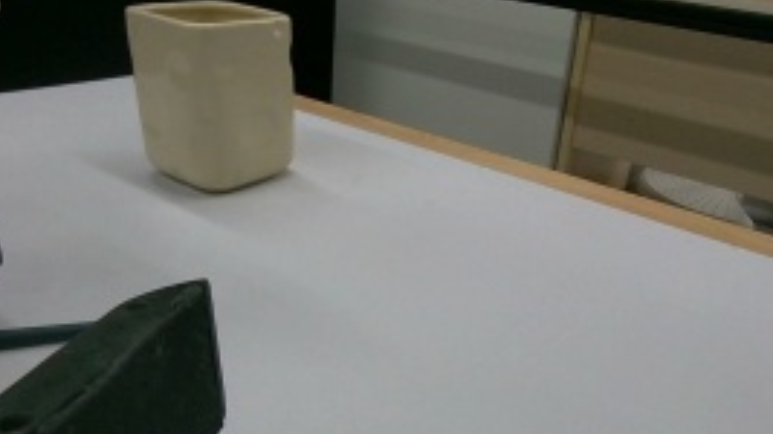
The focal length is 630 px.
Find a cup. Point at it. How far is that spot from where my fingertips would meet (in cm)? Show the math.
Where the fingertips would meet: at (508, 299), depth ~ 11.2 cm
Cup: at (207, 44), depth ~ 36.2 cm
Forward = object depth - fingertip depth = 36.2 - 11.2 = 25.0 cm
Right of the fingertips ~ -15.5 cm
Down from the fingertips ~ -13.3 cm
Distance = sqrt(forward**2 + right**2 + down**2) = sqrt(25.0**2 + (-15.5)**2 + (-13.3)**2) = 32.3 cm
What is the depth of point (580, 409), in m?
0.258
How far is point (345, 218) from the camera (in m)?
0.402
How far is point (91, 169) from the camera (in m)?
0.431
